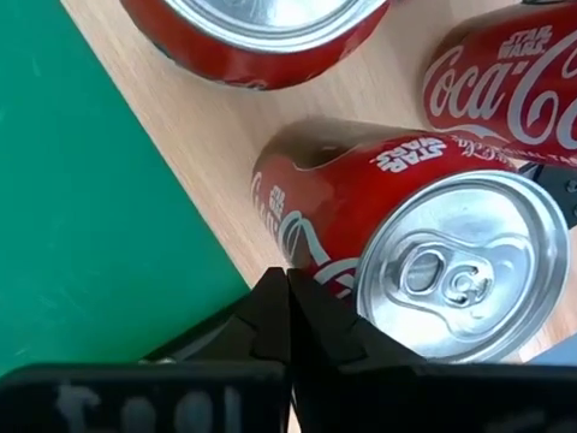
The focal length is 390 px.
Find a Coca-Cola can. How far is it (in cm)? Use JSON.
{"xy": [403, 212], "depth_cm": 9.0}
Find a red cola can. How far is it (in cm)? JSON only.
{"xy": [525, 79], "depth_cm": 12.7}
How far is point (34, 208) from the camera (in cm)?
19.3
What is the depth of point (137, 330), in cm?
21.6
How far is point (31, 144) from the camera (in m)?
0.187
